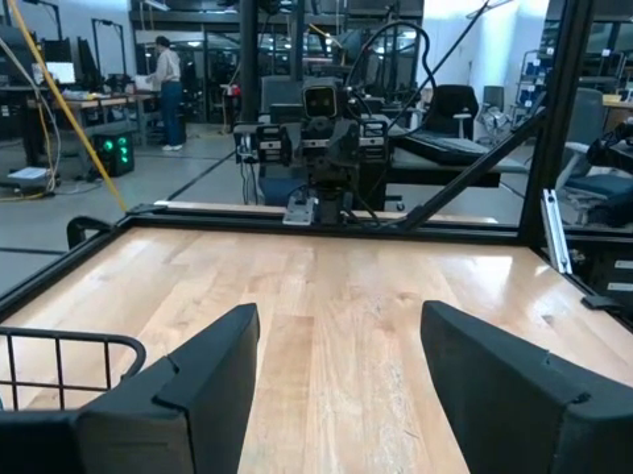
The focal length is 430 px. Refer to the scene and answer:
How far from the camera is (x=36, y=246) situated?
107.17 inches

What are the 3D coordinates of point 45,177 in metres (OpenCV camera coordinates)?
(-2.522, -0.558, 3.859)

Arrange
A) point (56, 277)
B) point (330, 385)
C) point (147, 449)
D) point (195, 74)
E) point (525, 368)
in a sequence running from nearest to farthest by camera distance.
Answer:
point (147, 449), point (525, 368), point (330, 385), point (56, 277), point (195, 74)

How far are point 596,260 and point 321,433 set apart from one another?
663 millimetres

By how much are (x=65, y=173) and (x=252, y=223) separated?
4.42 meters

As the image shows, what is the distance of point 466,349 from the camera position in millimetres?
84

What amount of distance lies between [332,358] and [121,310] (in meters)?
0.26

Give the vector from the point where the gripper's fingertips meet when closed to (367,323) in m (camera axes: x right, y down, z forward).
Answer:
(0.052, 0.080, 0.388)

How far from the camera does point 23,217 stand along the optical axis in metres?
3.25

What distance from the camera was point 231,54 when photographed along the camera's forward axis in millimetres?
5070

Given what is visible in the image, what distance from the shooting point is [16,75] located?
143.39 inches

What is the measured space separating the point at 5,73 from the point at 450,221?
4276 millimetres

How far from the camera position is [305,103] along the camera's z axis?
0.61 metres

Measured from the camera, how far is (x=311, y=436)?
1.087 ft

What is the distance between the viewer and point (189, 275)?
1.952ft

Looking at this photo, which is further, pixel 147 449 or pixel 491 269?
pixel 491 269

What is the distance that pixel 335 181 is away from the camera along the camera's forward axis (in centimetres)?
75.9

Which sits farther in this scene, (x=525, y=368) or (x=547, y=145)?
(x=547, y=145)

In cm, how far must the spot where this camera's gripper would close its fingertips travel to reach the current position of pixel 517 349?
4.4

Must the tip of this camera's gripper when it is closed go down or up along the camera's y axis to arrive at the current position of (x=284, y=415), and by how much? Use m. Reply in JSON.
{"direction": "down", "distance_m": 0.128}

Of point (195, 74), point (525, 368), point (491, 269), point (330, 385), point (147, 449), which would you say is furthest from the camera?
point (195, 74)

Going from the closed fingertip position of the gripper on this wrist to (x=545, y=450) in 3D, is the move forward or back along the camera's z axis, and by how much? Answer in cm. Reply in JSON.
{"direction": "back", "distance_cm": 4.7}

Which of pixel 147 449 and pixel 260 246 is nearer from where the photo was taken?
pixel 147 449

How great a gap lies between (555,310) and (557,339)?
76 millimetres

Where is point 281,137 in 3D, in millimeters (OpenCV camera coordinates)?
(-50, -139, 599)

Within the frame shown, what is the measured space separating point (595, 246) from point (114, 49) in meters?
5.49

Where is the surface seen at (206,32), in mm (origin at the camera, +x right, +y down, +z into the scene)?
(-1294, -2401, 4955)
